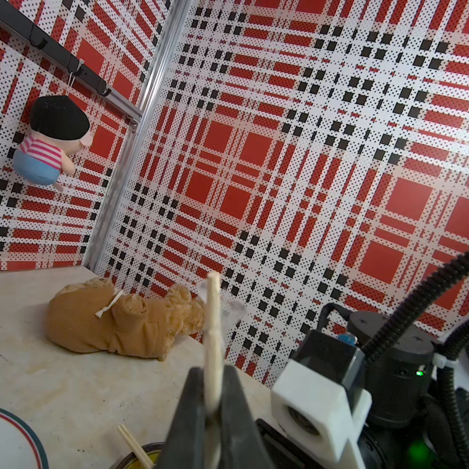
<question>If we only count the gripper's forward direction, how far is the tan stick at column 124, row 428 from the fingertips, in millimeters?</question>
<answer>124 mm.</answer>
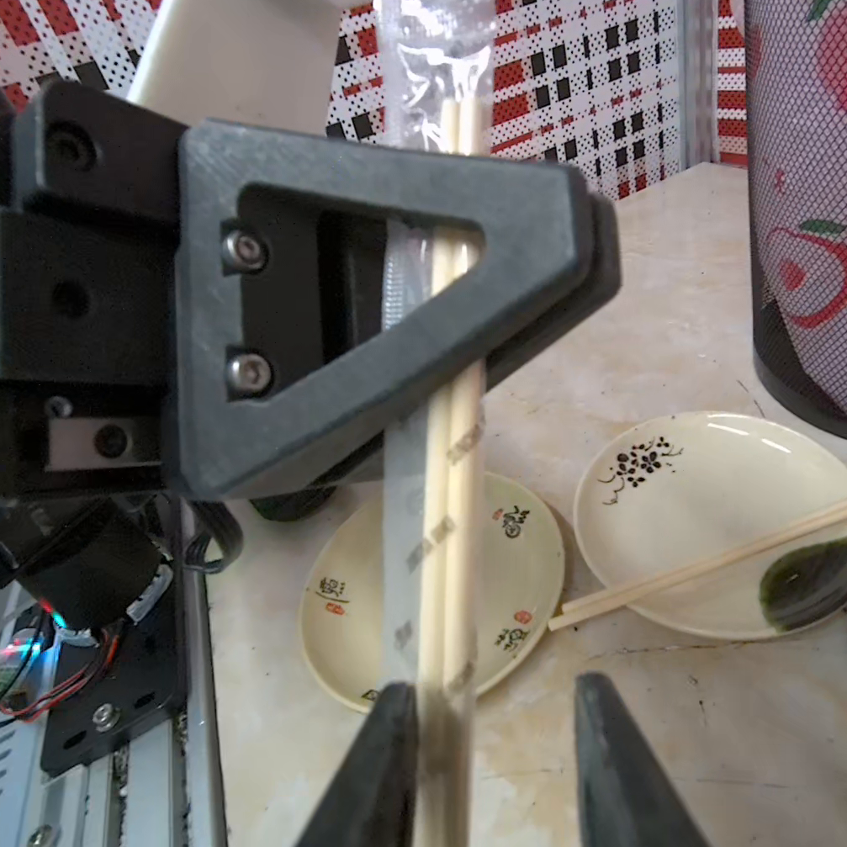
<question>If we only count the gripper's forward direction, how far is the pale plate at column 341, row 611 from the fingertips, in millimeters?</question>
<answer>179 mm.</answer>
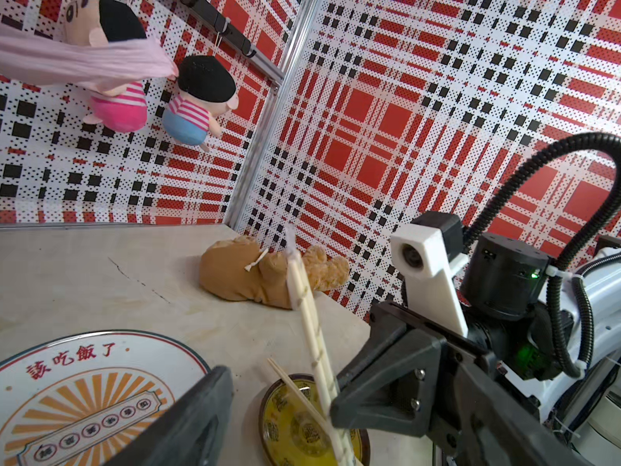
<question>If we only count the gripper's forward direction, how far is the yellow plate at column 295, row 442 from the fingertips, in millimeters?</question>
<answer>111 mm.</answer>
